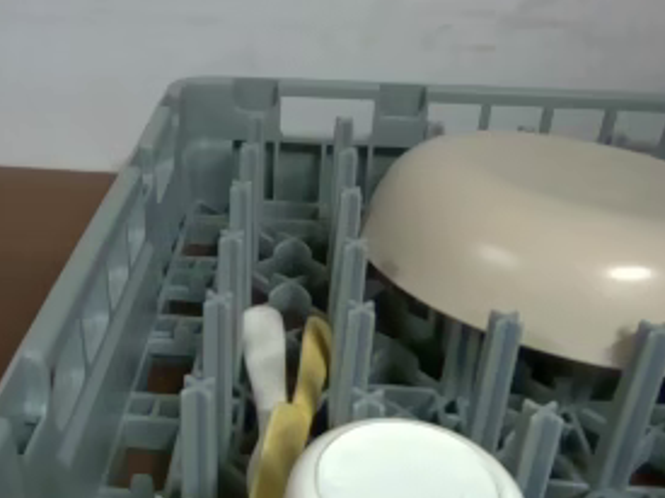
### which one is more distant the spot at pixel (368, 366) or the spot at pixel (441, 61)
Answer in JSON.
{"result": "spot at pixel (441, 61)"}

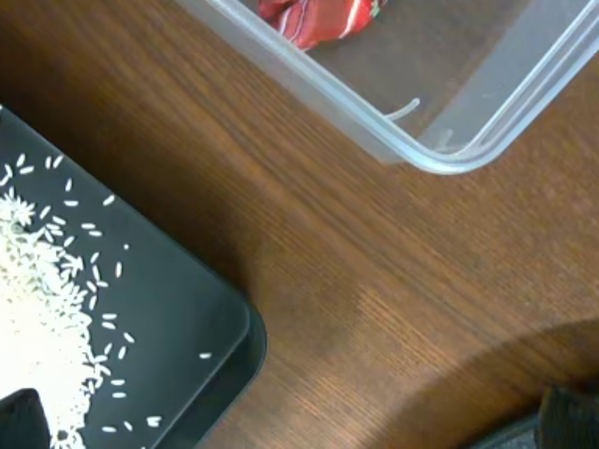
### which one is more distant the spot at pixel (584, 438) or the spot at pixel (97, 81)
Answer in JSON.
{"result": "spot at pixel (97, 81)"}

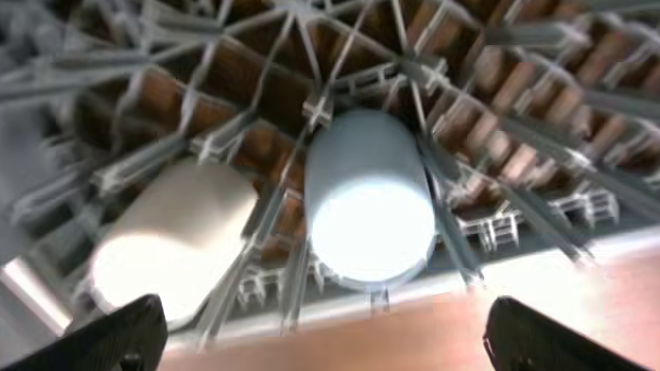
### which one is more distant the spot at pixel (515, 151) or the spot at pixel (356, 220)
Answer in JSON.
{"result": "spot at pixel (515, 151)"}

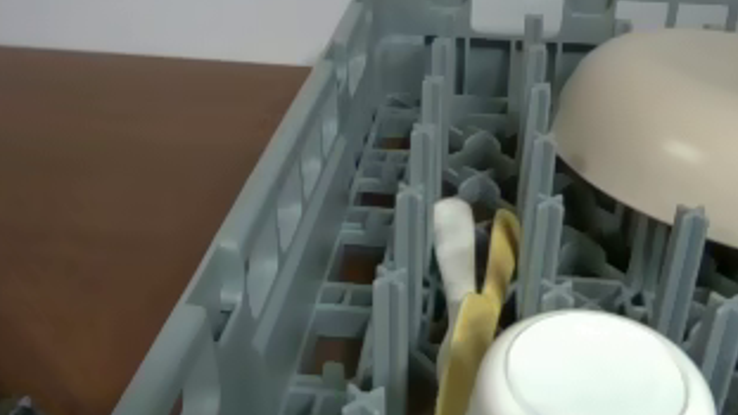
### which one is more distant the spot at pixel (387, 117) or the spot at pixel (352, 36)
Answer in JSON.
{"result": "spot at pixel (387, 117)"}

